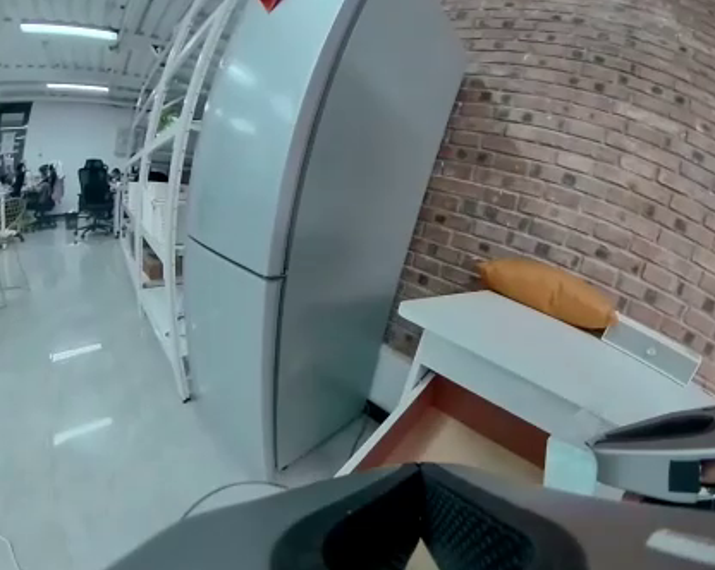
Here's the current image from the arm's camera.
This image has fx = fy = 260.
How far away from the viewer does the surface at (306, 469) sit?
(a) 76.9 centimetres (b) 45.2 centimetres (c) 26.5 centimetres (d) 131.0 centimetres
a

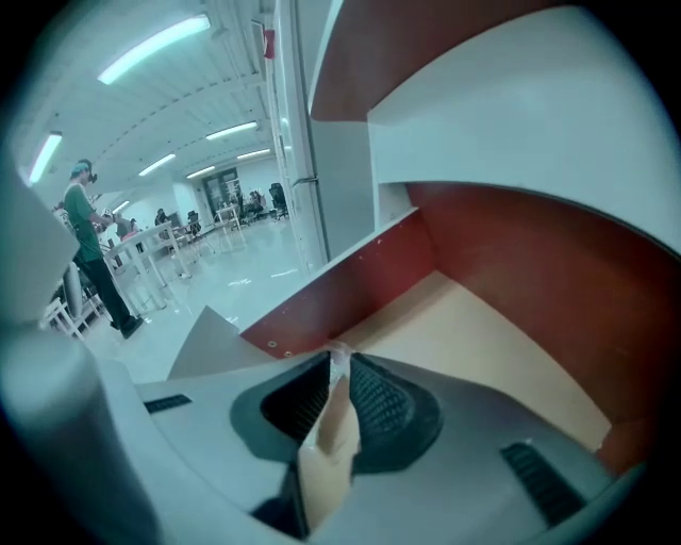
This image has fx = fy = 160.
How far away from the viewer does the open drawer at (362, 282) sit?
(a) 17.3 centimetres (b) 137.9 centimetres (c) 34.5 centimetres (d) 69.0 centimetres
a

